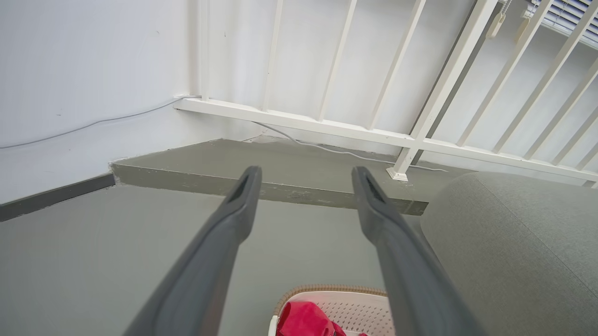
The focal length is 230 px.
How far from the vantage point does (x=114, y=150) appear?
0.617 m

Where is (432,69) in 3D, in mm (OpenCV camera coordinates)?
(549, -379, 927)

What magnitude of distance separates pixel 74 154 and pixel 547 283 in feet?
3.324

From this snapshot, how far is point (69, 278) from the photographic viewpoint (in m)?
0.435

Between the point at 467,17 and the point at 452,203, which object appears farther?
the point at 467,17

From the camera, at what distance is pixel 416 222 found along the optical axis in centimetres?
79.3

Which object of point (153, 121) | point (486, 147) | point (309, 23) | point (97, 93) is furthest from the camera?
point (486, 147)

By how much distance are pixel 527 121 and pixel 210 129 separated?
1.254 metres

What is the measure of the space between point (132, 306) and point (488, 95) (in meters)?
1.163

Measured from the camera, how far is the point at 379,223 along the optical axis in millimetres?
79

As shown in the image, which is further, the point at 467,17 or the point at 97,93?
the point at 467,17

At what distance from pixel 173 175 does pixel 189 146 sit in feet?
0.499

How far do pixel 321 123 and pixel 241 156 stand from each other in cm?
30.0

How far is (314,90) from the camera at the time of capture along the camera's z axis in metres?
0.946

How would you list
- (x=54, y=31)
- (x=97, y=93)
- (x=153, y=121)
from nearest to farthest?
1. (x=54, y=31)
2. (x=97, y=93)
3. (x=153, y=121)

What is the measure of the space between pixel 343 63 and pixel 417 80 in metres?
0.332

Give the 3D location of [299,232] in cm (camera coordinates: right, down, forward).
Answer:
(0.2, 21.0, 67.1)

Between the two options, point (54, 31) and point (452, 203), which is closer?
point (54, 31)

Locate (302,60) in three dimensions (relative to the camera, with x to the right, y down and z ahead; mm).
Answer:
(13, -389, 879)

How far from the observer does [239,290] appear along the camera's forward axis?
50.1 centimetres

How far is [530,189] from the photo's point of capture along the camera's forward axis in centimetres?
48.4

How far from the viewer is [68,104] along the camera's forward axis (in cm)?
48.8

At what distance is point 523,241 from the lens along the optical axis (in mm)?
401
